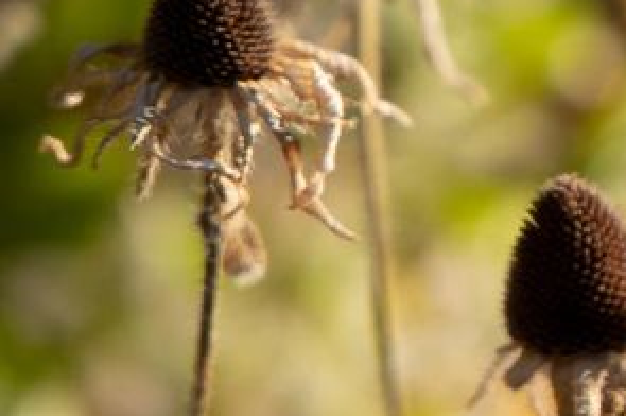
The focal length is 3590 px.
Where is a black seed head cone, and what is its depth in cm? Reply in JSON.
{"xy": [576, 274], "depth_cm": 37.5}
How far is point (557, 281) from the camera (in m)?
0.376
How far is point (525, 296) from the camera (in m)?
0.378
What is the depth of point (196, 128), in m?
0.372
